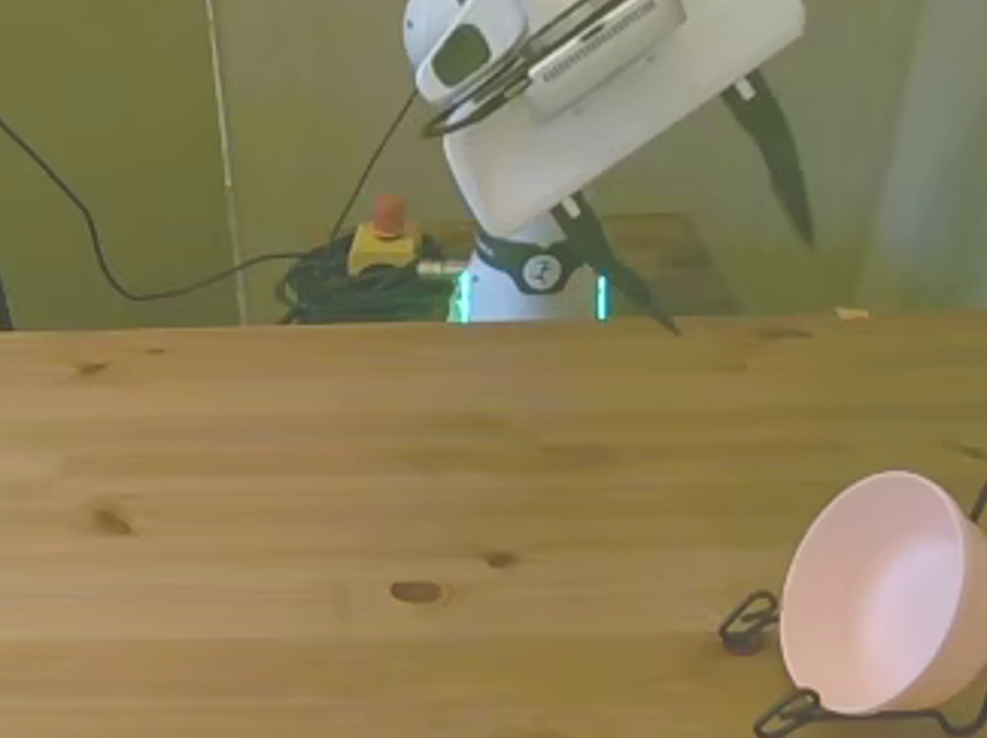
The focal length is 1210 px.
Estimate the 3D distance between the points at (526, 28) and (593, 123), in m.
0.06
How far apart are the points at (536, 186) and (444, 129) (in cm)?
5.9
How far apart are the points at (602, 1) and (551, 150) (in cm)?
7.9
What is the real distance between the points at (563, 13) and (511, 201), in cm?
10.2
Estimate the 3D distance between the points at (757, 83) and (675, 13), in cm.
5.7
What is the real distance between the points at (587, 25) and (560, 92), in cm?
3.8
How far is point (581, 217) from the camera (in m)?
0.66
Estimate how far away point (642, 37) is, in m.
0.63
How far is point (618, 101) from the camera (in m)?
0.64
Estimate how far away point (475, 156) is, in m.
0.66
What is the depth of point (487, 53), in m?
0.63
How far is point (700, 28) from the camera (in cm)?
62.6
